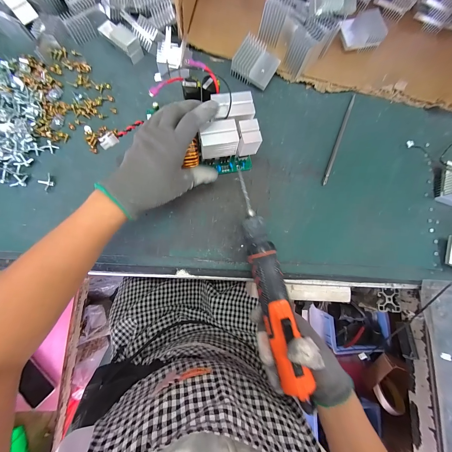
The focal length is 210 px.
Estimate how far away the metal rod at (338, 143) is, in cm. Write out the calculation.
Edge pixels: (354, 93), (323, 185)
Actual size across the view: about 16.7 cm
Size in pixels = sqrt((354 - 323)^2 + (185 - 93)^2) = 97 px
Distance from the camera = focal length * actual size / size in pixels = 210 * 16.7 / 97 = 36.2 cm
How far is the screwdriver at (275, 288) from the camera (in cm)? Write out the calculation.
Edge pixels: (238, 170), (306, 402)
Actual size across the view: about 32.7 cm
Size in pixels = sqrt((306 - 238)^2 + (402 - 170)^2) = 242 px
Distance from the camera = focal length * actual size / size in pixels = 210 * 32.7 / 242 = 28.4 cm
